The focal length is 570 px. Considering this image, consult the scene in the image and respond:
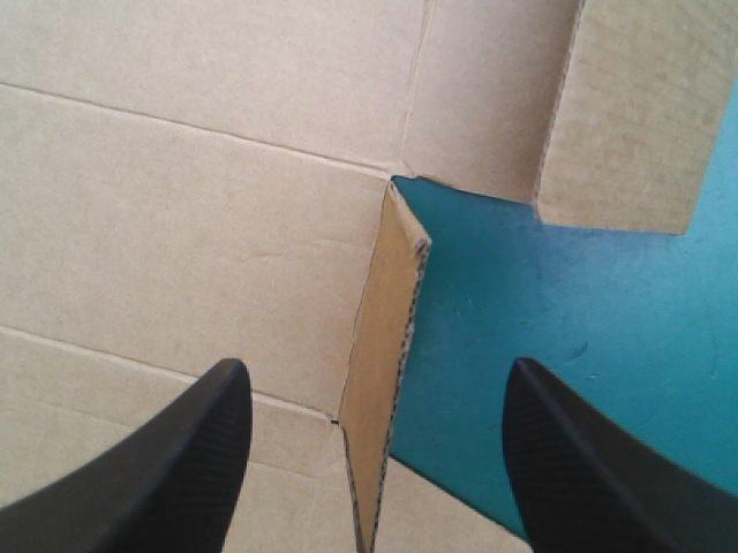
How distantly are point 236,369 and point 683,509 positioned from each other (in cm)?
7.6

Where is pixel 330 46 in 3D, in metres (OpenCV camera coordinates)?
(-0.013, -0.073, 0.204)

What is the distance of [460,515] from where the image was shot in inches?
8.89

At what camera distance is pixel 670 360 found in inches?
8.18

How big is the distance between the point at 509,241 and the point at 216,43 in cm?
12.9

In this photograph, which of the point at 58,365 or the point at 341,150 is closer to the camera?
the point at 341,150

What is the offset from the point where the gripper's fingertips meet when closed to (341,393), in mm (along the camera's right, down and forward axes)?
(-12, 24, 102)

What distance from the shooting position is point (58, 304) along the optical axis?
0.234 m

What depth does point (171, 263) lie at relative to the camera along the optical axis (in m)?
0.225

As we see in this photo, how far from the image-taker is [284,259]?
219mm

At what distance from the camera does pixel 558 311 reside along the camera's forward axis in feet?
0.688

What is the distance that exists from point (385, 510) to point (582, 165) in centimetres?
16.1

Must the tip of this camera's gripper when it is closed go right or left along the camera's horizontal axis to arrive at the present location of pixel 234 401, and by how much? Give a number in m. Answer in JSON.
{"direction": "left", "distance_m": 0.026}

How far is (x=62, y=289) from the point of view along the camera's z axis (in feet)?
0.764

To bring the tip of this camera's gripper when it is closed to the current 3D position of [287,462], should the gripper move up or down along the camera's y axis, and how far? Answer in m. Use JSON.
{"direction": "down", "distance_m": 0.054}

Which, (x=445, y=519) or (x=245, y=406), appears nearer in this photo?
(x=245, y=406)

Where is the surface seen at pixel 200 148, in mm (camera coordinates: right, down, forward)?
(-63, -39, 216)

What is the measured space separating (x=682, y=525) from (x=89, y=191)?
222mm

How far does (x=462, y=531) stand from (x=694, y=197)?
152 mm

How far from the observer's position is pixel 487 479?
22.4 centimetres

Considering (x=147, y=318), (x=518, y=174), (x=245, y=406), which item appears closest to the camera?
(x=245, y=406)

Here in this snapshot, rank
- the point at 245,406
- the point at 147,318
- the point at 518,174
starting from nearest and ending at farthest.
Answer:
1. the point at 245,406
2. the point at 518,174
3. the point at 147,318

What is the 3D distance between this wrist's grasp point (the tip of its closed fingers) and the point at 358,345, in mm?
88

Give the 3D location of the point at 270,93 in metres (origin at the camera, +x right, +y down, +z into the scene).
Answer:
(-0.036, -0.057, 0.210)

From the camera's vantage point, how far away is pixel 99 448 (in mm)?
242

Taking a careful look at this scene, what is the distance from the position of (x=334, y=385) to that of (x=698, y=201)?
14.7 cm

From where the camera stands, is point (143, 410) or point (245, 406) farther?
point (143, 410)
